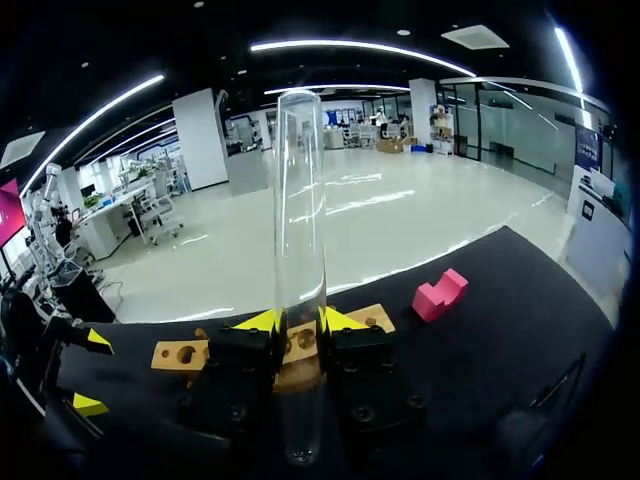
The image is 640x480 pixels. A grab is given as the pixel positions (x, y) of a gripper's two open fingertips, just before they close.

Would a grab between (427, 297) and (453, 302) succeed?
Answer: No

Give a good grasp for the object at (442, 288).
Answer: [[413, 295], [465, 303]]

